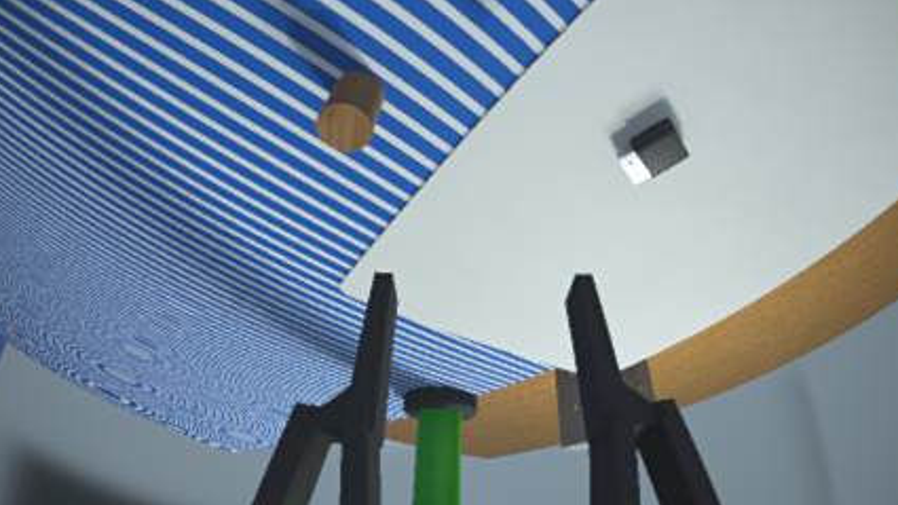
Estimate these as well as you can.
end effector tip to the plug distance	10.5 centimeters
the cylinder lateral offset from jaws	4.9 centimeters left
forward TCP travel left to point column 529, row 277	7.9 centimeters
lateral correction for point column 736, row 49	right
